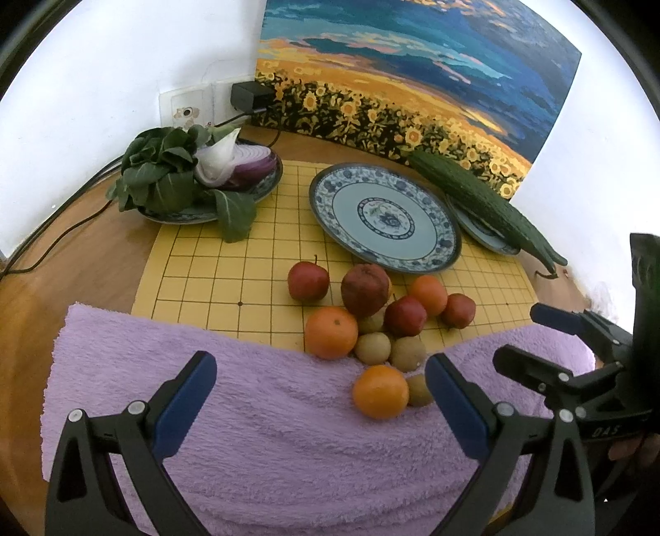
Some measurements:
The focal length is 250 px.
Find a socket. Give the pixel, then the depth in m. (186, 111), 0.28 metres
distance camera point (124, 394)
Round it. I'd estimate 0.12 metres.
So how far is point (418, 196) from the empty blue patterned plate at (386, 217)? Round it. My estimate is 0.07 metres.
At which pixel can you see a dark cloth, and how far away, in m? I don't see a dark cloth.
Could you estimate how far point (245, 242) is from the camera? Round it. The depth is 0.22 metres.
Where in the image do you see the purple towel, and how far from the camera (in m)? (264, 429), 0.13 metres
